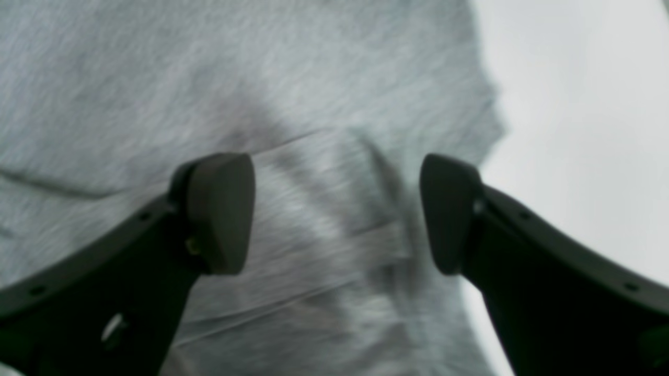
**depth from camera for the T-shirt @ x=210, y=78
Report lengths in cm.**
18.9 cm

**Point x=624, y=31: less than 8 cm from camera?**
No

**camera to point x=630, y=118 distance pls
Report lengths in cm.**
17.4 cm

